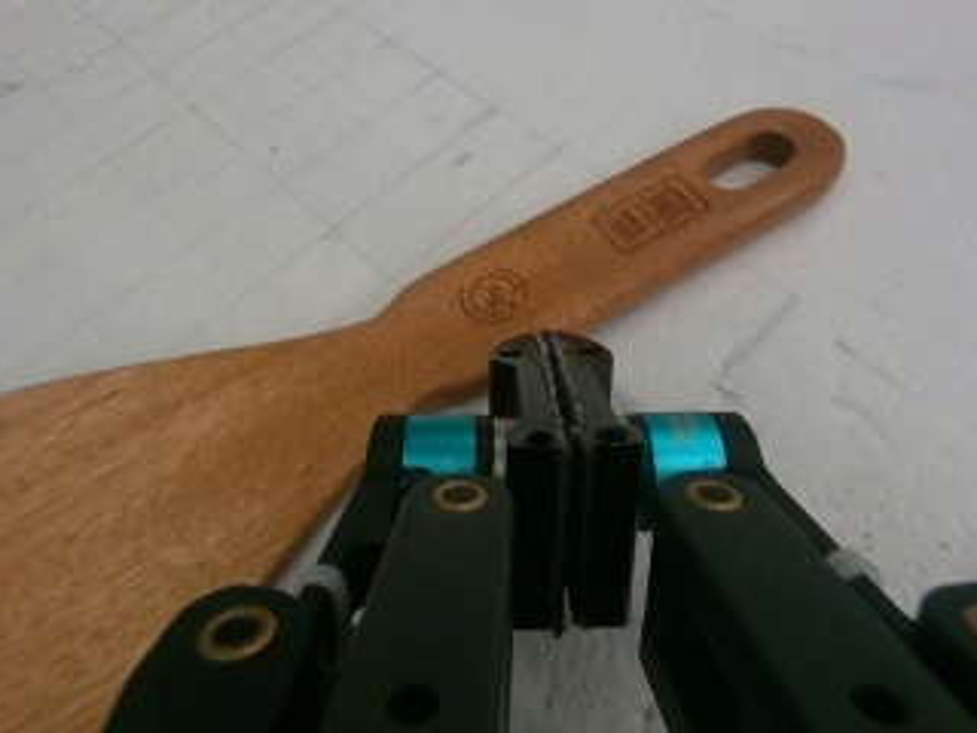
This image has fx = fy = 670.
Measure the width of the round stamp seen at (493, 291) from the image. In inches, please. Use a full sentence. Edge to edge, the round stamp seen at (493, 291) spans 0.4 in.
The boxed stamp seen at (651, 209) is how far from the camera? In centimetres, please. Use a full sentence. In camera coordinates, the boxed stamp seen at (651, 209) has a depth of 11.6 cm.
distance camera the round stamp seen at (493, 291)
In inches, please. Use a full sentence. Looking through the camera, the round stamp seen at (493, 291) is about 4.2 in away.
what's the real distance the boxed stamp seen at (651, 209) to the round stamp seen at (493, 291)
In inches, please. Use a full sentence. The distance separating the boxed stamp seen at (651, 209) and the round stamp seen at (493, 291) is roughly 1.3 in.
